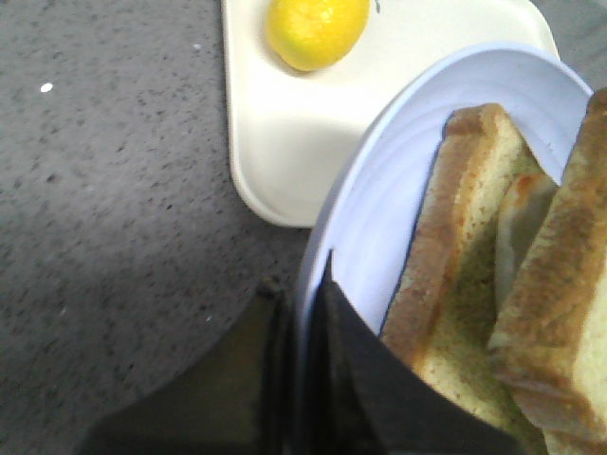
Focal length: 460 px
If I drew a straight line from the yellow lemon at (315, 29) to the round pale-blue plate at (380, 190), how long would it be (cm)? Just the number.
Answer: 14.3
Which is closer: pixel (241, 69), the round pale-blue plate at (380, 190)?
Answer: round pale-blue plate at (380, 190)
depth of the yellow lemon at (315, 29)
I need it in cm. Just the number.
Answer: 27.0
Nearer to camera: pixel (96, 255), or pixel (370, 421)?
Answer: pixel (370, 421)
Estimate the distance between the camera and pixel (563, 49). I need it in cm. Just the number.
Answer: 56.4
